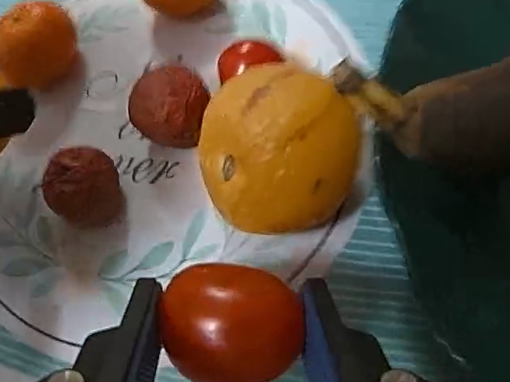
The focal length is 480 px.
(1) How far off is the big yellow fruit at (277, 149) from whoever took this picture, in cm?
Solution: 13.2 centimetres
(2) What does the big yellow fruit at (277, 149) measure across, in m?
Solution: 0.050 metres
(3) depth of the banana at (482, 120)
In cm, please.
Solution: 13.3 centimetres
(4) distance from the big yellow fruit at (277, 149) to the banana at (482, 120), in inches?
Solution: 2.6 inches
